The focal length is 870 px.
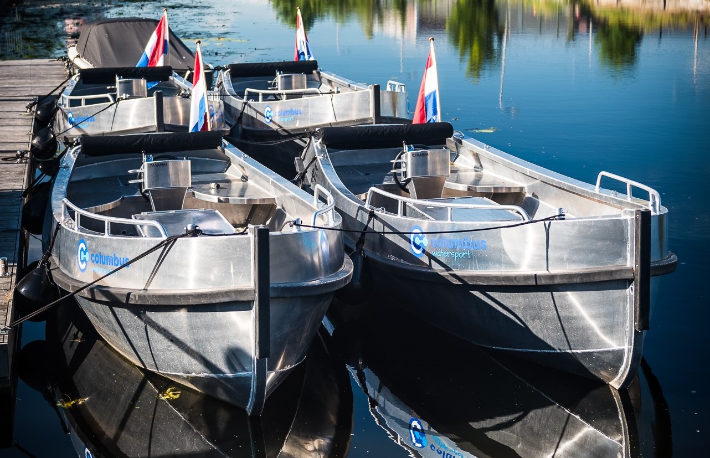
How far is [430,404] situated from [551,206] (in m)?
2.99

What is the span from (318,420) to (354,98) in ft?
26.8

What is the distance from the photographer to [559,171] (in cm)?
1570

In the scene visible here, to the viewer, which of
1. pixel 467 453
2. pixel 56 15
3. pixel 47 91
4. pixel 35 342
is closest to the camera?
pixel 467 453

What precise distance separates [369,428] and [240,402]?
3.85ft

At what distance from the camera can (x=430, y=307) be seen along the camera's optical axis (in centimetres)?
916

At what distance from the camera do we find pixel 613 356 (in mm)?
8094

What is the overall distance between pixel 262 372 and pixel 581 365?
10.2ft

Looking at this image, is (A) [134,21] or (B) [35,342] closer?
(B) [35,342]

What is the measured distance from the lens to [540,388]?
8.38 m

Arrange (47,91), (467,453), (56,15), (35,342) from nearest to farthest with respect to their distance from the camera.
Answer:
1. (467,453)
2. (35,342)
3. (47,91)
4. (56,15)

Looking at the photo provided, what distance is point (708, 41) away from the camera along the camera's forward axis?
33875mm

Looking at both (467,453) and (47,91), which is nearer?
(467,453)

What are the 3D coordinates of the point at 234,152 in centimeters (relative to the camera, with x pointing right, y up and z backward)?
(-157, 100, -1132)

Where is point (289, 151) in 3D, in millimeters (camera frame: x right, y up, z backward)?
(-1130, 1347, -15117)

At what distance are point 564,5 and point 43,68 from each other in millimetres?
30931

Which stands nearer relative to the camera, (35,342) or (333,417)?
(333,417)

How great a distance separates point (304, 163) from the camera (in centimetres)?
1190

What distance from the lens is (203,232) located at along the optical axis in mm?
8336

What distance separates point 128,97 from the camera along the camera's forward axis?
15031 millimetres

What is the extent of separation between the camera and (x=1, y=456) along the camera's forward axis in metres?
7.27

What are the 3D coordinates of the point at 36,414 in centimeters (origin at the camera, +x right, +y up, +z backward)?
(-288, -168, -789)

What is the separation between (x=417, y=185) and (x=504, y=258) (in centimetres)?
253
